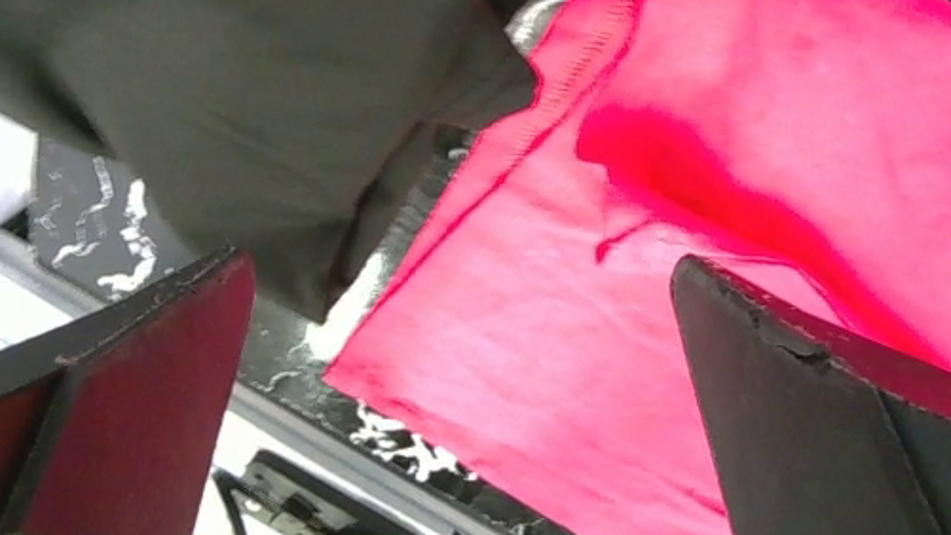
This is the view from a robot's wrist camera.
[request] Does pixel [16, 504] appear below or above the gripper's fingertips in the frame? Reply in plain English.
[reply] Pixel [16, 504] appears below the gripper's fingertips in the frame.
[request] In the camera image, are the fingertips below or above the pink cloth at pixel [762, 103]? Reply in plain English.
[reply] The fingertips appear below the pink cloth at pixel [762, 103] in the camera image.
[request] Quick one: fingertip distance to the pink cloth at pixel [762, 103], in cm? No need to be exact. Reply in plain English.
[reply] The fingertips are 11 cm from the pink cloth at pixel [762, 103].
